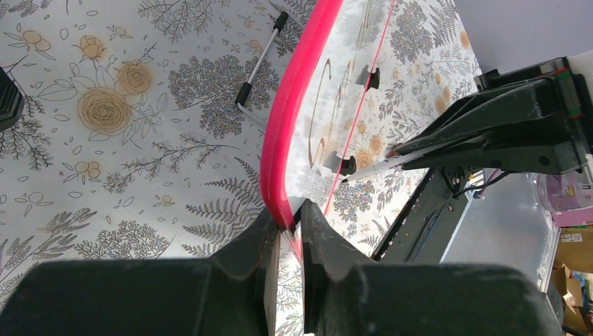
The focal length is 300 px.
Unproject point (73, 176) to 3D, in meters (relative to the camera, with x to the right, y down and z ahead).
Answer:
(-0.182, 0.004, 0.242)

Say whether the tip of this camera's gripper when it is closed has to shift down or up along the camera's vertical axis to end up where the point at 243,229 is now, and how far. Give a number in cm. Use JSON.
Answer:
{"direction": "down", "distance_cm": 4.4}

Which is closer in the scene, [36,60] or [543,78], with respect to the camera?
[543,78]

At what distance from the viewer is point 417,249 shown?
0.500 m

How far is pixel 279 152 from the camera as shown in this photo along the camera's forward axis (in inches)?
3.55

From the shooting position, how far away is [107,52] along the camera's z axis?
26.3 cm

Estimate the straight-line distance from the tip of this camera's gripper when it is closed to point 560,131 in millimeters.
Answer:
175

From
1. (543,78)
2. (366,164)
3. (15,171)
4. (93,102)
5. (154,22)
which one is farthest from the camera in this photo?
(366,164)

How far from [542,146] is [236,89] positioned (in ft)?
0.907

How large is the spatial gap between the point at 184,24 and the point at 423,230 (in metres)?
0.466

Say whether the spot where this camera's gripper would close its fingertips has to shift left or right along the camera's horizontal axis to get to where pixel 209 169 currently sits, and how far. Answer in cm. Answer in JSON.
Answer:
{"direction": "left", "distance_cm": 8.9}

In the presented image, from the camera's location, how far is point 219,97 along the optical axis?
1.054ft

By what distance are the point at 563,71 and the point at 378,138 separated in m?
0.296

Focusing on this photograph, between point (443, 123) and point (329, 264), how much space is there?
0.791 ft

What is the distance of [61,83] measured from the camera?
0.795 ft

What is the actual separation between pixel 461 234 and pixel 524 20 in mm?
515

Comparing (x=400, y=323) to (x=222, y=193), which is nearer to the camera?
(x=400, y=323)

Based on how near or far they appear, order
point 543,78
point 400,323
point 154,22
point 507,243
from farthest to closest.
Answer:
point 507,243 > point 154,22 > point 543,78 > point 400,323

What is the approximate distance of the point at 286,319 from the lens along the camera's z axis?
1.131 feet

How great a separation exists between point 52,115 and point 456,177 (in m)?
0.608

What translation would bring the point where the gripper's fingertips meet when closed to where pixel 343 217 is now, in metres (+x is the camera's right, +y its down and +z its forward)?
(0.063, 0.044, 0.261)

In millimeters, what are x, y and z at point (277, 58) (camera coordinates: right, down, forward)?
(-25, -139, 370)

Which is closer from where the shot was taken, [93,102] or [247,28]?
[93,102]

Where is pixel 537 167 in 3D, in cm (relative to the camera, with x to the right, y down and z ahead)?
(15.8, -0.2, 19.6)

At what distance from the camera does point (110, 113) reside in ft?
0.855

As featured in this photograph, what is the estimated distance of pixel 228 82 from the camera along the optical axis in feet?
1.076

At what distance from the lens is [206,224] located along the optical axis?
30.1cm
